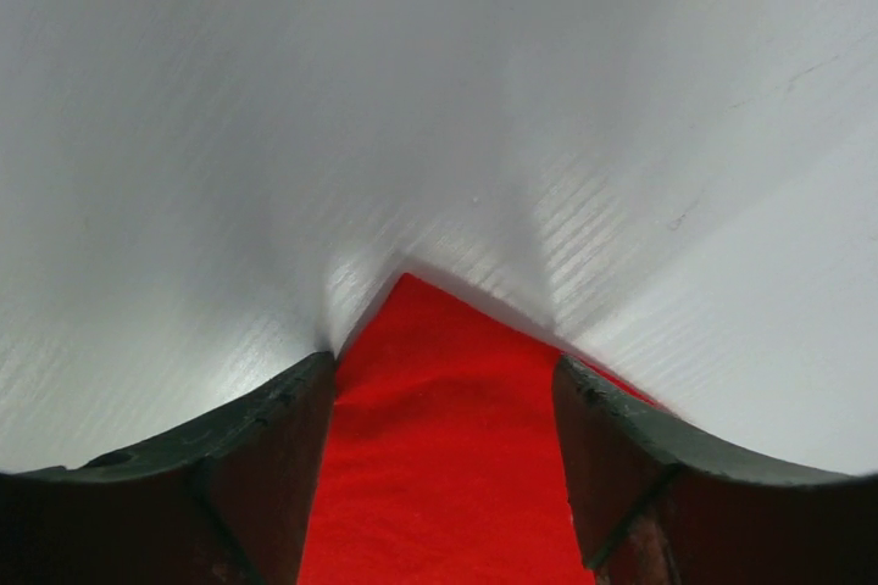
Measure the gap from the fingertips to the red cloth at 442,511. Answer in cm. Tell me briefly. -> Distance from the claw tips to the red cloth at 442,511 is estimated at 7.6 cm.
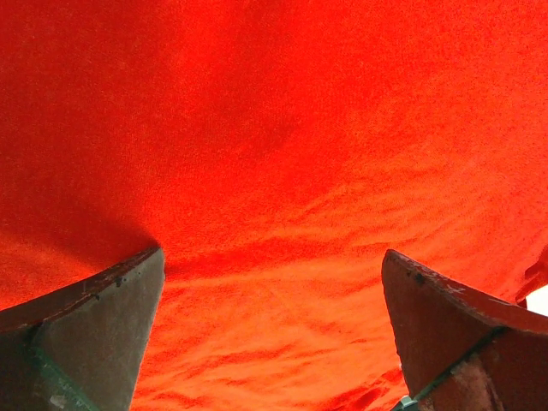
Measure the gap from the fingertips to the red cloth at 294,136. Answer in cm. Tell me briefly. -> Distance from the claw tips to the red cloth at 294,136 is estimated at 4.9 cm.
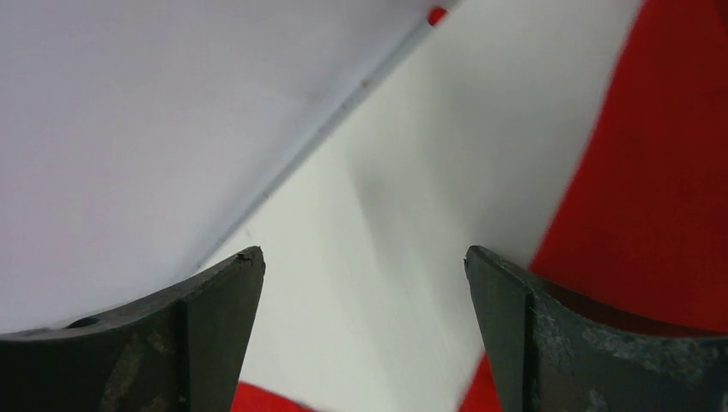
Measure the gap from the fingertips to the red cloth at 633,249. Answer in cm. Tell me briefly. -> Distance from the claw tips to the red cloth at 633,249 is estimated at 8.9 cm.
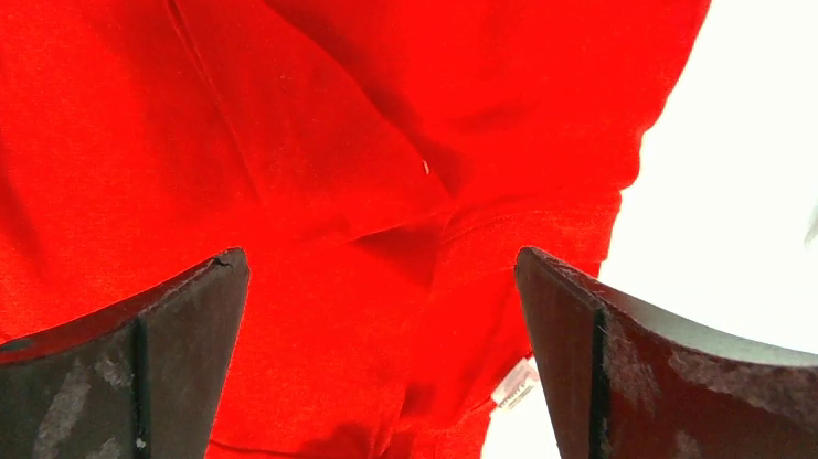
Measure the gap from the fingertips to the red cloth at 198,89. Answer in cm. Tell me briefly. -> Distance from the claw tips to the red cloth at 198,89 is estimated at 8.2 cm.
